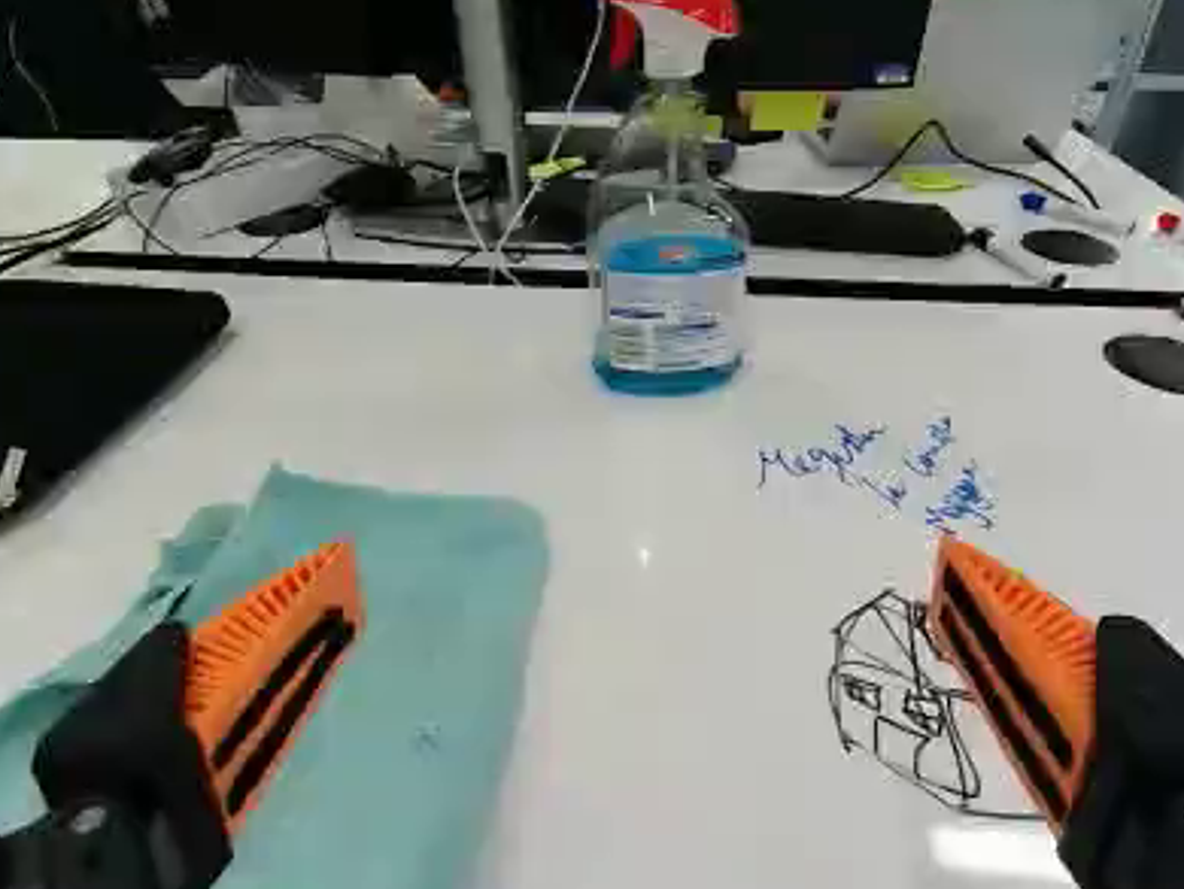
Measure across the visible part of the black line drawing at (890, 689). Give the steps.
Physical size: about 9.6 cm
Endpoints: (848, 613), (958, 812)
Size in the image = sqrt((958 - 848)^2 + (812 - 613)^2) = 227 px
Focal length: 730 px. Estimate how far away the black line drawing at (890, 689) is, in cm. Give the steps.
Distance = focal length * physical size / size in the image = 730 * 9.6 / 227 = 30.9 cm
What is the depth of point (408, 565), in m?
0.370
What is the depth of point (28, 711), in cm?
28.1
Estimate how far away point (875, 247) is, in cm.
72.2
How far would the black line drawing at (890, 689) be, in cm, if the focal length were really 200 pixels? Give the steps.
Distance = focal length * physical size / size in the image = 200 * 9.6 / 227 = 8.5 cm
